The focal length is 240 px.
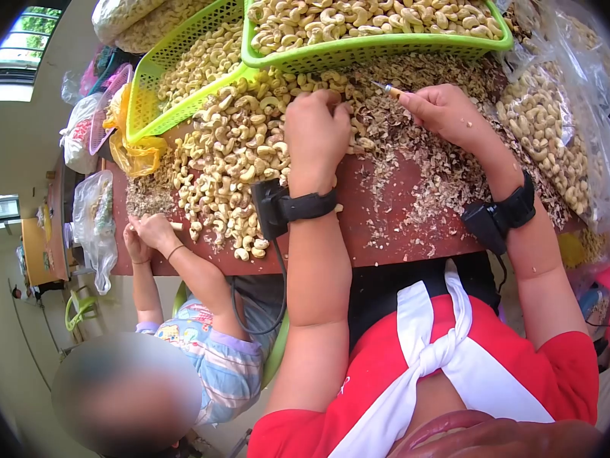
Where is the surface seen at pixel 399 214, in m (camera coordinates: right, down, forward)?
(0.118, -0.019, 0.277)

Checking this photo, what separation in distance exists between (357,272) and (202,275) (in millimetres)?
262

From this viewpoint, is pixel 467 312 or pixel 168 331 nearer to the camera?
pixel 467 312

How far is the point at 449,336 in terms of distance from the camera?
16.8 centimetres

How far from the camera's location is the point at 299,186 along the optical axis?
0.24 metres

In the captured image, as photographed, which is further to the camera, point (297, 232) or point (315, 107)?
point (297, 232)

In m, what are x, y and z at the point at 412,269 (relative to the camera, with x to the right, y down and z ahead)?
(0.175, 0.066, 0.350)

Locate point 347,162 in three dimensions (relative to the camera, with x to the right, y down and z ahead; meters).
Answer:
(0.055, -0.086, 0.292)

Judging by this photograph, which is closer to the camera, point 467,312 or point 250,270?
point 467,312

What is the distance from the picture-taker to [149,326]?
0.43 m

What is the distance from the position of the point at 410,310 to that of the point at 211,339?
0.32 m

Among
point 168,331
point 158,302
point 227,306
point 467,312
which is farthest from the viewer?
point 158,302

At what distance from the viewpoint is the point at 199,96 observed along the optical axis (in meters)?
0.28

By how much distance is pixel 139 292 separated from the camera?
1.418 feet

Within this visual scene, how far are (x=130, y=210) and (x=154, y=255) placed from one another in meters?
0.14

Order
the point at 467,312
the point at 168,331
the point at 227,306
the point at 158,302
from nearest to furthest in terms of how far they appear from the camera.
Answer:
the point at 467,312 < the point at 227,306 < the point at 168,331 < the point at 158,302

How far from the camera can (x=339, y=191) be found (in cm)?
30.1

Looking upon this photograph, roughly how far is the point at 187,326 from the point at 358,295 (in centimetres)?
34.7

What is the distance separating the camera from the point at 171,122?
1.254 feet

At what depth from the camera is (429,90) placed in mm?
187

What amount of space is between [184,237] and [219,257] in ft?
0.28

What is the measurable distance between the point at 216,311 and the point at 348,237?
24.3cm

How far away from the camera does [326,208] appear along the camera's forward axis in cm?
23.5
